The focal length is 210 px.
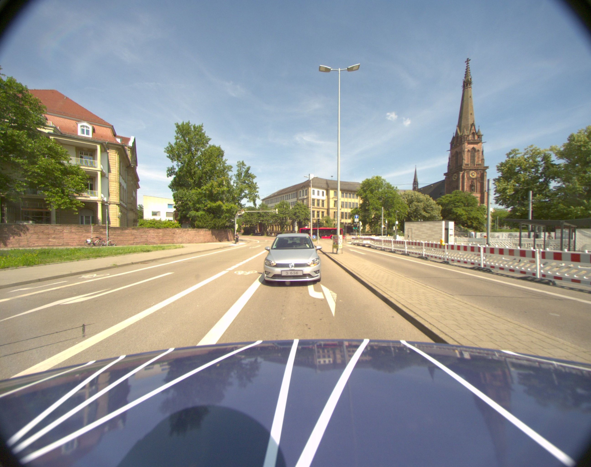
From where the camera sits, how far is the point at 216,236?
35827 millimetres

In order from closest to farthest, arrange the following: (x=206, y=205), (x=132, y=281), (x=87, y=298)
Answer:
(x=87, y=298) → (x=132, y=281) → (x=206, y=205)

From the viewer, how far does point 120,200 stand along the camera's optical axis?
35011mm

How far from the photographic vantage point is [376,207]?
64.6 metres

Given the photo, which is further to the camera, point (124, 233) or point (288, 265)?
point (124, 233)

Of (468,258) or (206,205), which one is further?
(206,205)

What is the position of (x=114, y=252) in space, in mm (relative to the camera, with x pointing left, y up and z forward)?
(13894, -1291, 15791)

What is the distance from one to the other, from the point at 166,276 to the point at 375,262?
33.8ft

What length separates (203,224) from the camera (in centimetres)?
3305

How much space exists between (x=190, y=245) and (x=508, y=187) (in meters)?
60.5

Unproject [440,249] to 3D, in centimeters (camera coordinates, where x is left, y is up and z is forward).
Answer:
(-818, -77, 1180)

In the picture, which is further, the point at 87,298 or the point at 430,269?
the point at 430,269

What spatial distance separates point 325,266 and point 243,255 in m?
8.32

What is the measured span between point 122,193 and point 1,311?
137 ft

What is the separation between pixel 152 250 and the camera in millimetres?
18298

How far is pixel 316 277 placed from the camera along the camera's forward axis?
634cm

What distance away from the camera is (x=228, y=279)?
25.8 feet

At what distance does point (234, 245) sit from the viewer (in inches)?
1236

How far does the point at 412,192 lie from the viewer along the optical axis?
7080cm

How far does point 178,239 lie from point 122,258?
16379mm

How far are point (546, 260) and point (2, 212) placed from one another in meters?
47.4

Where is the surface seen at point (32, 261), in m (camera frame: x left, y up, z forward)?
(12.16, -1.20, 9.56)

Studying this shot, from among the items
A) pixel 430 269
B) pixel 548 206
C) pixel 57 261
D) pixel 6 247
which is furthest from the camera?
pixel 548 206
